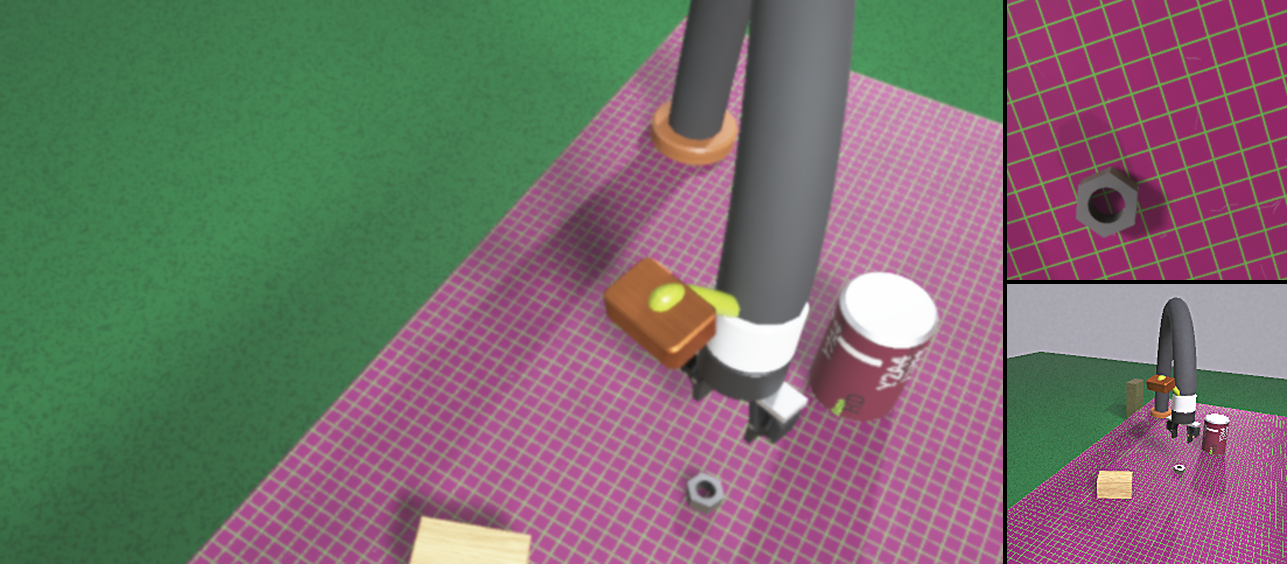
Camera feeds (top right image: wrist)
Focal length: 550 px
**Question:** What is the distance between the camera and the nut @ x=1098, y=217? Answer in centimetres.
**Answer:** I'd say 24 centimetres.

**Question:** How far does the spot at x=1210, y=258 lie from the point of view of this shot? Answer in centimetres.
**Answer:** It's 25 centimetres away.

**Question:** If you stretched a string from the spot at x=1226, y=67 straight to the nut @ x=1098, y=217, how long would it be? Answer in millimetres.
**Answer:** Roughly 87 millimetres.

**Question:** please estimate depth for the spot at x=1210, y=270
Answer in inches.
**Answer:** It's about 10 inches away.

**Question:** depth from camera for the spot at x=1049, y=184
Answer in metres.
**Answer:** It's about 0.25 metres away.

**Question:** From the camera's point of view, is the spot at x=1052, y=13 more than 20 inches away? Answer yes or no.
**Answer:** No

